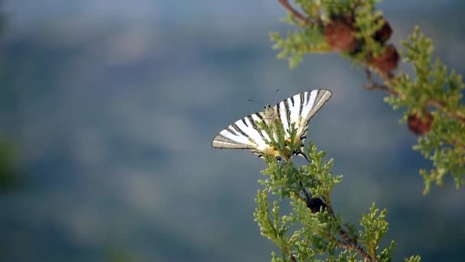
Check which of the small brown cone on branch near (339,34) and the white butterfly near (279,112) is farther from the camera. white butterfly
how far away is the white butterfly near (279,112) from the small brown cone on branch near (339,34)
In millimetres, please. 129
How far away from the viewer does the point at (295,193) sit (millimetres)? 403
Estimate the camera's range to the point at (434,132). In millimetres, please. 338
